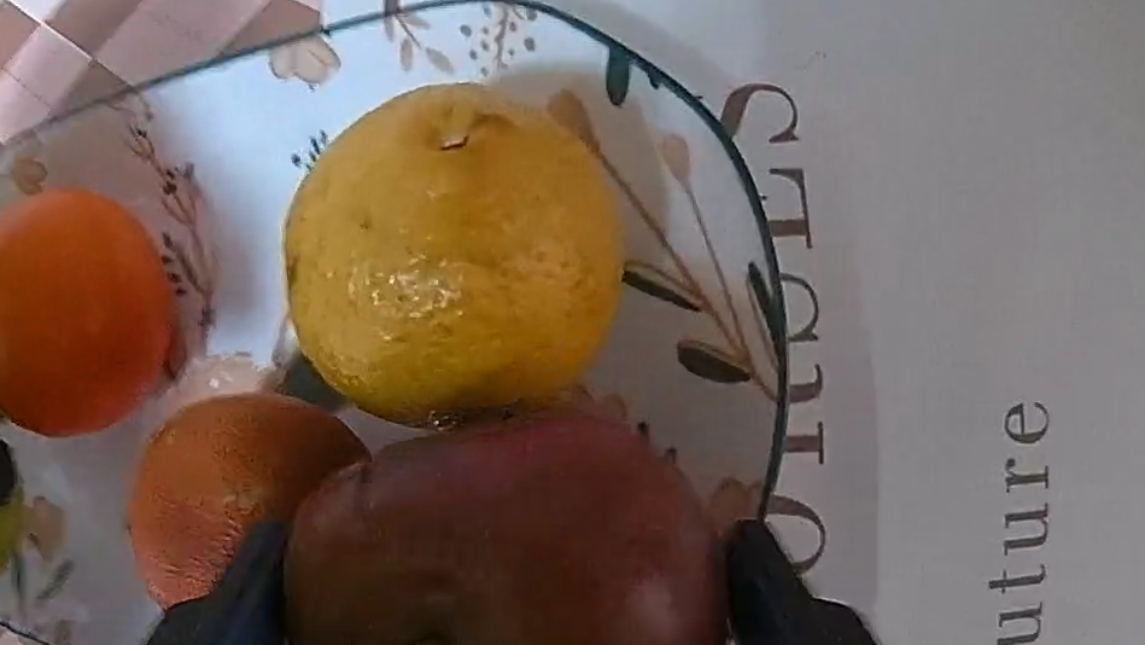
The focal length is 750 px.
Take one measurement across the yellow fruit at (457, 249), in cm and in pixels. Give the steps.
True span ≈ 5.5 cm
Edge pixels: (287, 280), (618, 220)
Apparent span = √((618 - 287)² + (280 - 220)²) = 336 px
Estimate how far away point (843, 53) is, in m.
0.156
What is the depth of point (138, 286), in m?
0.166
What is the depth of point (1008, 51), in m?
0.143
